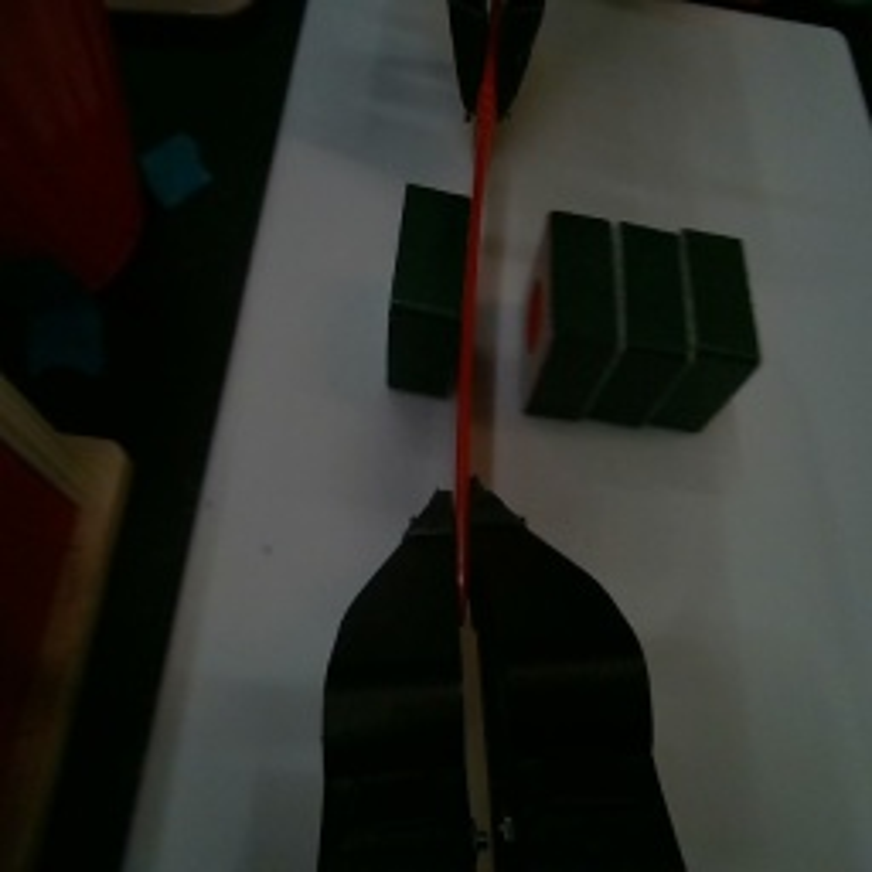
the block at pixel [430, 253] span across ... 1.8 centimetres.
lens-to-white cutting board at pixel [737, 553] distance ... 15.3 centimetres.
